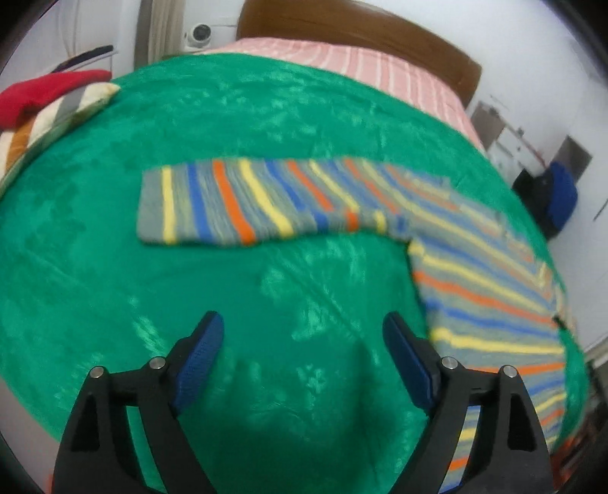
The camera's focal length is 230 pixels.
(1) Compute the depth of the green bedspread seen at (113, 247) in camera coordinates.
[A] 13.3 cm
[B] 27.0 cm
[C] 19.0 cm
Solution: [A]
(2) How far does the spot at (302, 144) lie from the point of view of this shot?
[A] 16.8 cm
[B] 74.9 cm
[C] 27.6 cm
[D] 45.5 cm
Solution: [C]
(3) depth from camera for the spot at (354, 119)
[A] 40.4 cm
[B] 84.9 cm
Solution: [A]
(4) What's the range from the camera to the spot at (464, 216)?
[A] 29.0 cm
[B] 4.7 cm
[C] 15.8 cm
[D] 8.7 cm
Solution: [A]
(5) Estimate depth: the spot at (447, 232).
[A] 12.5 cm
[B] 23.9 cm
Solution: [B]
